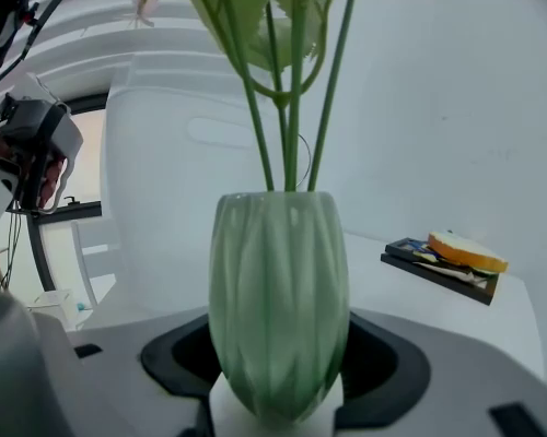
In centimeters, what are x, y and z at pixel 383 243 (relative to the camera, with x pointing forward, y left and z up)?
(40.1, -30.4, -6.6)

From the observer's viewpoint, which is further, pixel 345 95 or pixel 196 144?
pixel 196 144

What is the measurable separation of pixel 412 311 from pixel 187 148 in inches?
45.45

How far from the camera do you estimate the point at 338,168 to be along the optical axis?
549 mm

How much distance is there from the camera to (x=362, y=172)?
46.4 cm

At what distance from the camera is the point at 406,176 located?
342mm

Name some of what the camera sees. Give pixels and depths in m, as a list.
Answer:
- ribbed pale-green vase (277, 302): 0.053 m

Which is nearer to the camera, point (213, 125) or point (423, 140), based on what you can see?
point (423, 140)

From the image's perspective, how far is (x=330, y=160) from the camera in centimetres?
57.7

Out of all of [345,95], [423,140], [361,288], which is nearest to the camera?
[361,288]

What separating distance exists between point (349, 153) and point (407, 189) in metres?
0.227

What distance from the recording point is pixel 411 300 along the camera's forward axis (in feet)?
0.526

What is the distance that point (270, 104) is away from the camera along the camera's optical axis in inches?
39.50

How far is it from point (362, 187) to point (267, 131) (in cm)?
83.5

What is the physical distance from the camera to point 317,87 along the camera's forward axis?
1.899 ft

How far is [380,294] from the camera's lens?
187 mm

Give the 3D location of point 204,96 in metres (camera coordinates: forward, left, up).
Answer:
(0.915, 0.459, 0.804)

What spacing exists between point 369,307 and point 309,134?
2.231ft
